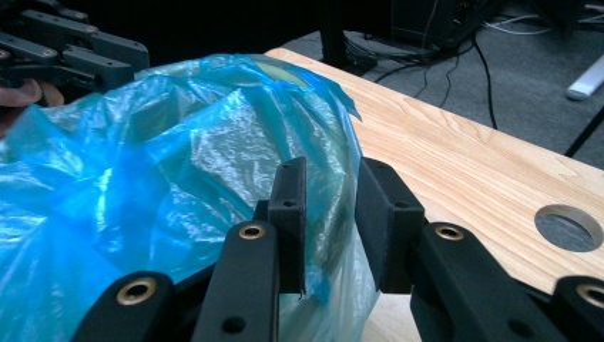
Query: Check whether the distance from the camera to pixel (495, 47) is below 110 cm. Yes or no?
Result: no
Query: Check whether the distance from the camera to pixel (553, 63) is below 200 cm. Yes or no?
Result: yes
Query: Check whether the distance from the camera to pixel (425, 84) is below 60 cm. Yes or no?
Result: no
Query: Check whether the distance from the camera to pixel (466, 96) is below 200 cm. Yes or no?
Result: yes
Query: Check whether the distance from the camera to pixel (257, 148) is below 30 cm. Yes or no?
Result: yes
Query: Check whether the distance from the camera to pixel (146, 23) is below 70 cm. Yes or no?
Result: no
